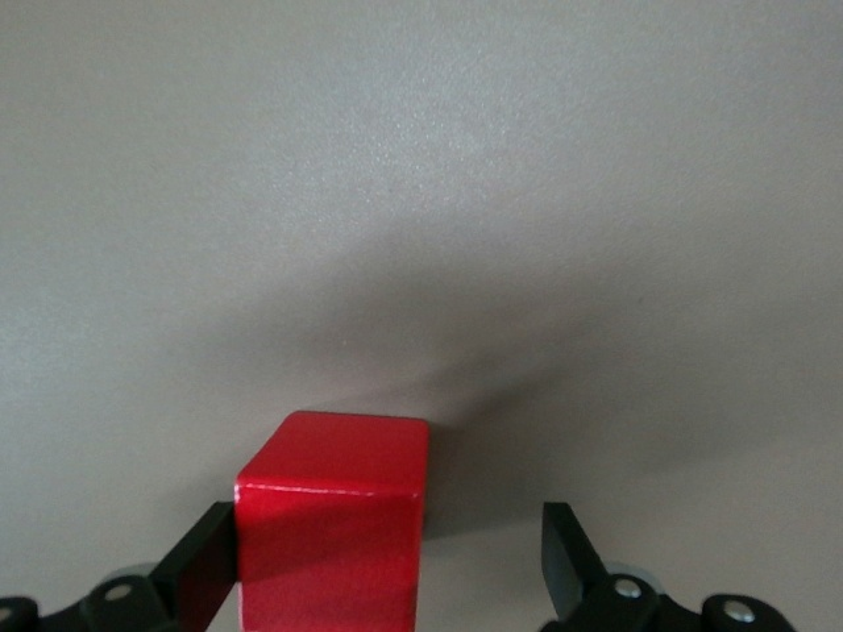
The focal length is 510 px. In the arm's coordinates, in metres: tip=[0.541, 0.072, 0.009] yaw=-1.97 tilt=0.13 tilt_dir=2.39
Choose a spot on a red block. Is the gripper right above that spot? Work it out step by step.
Red block: at (329, 499)
Going straight down, the gripper lands at: (393, 514)
Offset right in the picture: about -0.012 m
Offset up in the picture: about 0.024 m
Picture right, in the arm's axes = (cos(yaw), sin(yaw)) = (cos(-1.97), sin(-1.97)) = (-0.389, -0.921)
Picture up, in the arm's axes = (-sin(yaw), cos(yaw)) = (0.921, -0.389)
Move = offset right * picture right + offset up * picture up = -0.012 * (-0.389, -0.921) + 0.024 * (0.921, -0.389) = (0.027, 0.002) m
Target = tip + move = (0.541, 0.072) + (0.027, 0.002) = (0.568, 0.074) m
Distance to move = sqrt(0.027^2 + 0.002^2) = 0.027 m
Lined up (within 0.02 m)? 0.027 >= 0.02, so no
